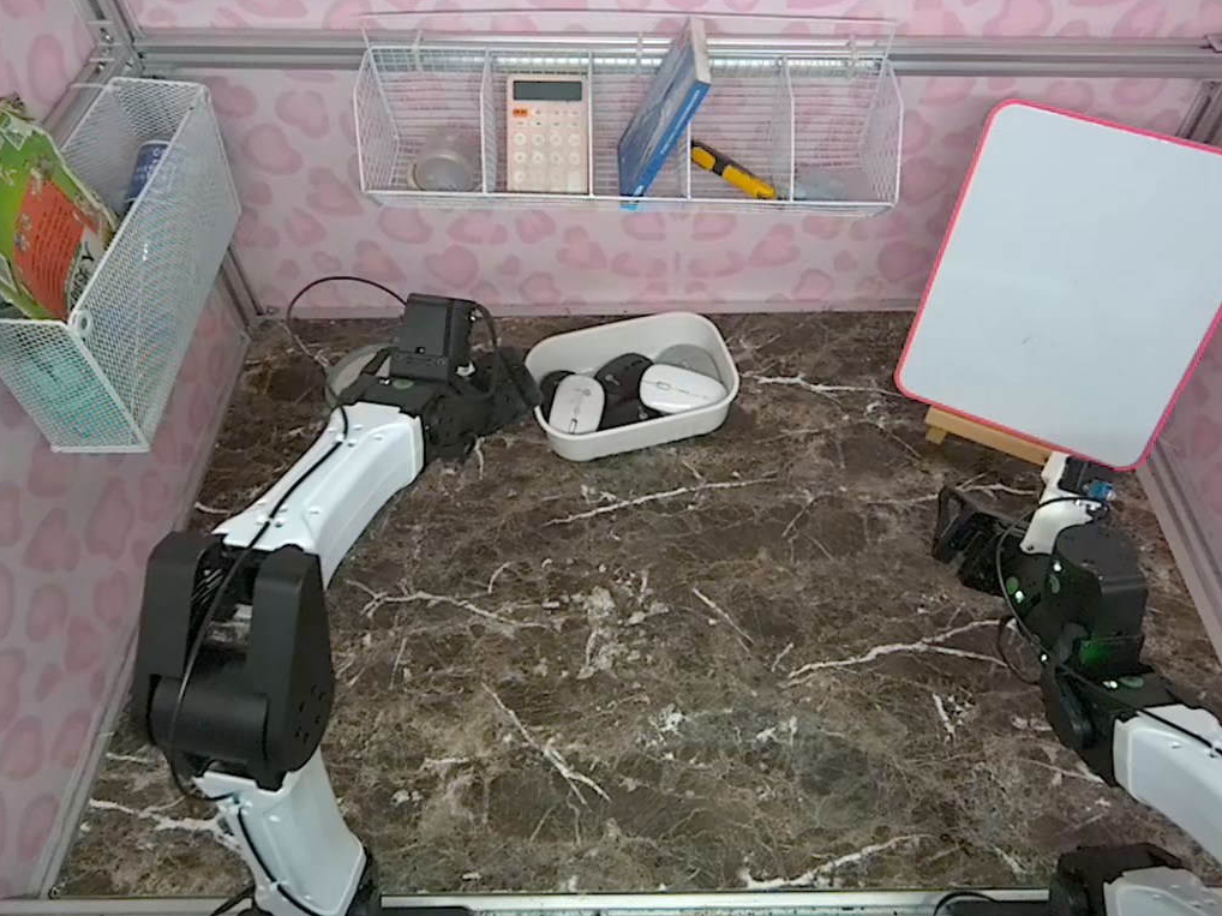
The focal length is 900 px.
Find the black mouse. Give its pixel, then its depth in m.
(620, 377), 1.114 m
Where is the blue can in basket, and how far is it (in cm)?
(149, 153), 89.5 cm
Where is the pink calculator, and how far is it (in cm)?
(546, 112), 96.2 cm
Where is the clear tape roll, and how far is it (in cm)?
(437, 169), 99.6 cm
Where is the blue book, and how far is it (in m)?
(666, 109), 0.907 m
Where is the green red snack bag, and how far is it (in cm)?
(37, 228), 76.4 cm
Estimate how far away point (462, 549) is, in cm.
100.1
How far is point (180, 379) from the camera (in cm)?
86.9
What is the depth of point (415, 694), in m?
0.899
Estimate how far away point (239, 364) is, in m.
1.238
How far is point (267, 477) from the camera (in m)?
1.072
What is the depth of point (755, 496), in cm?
104.3
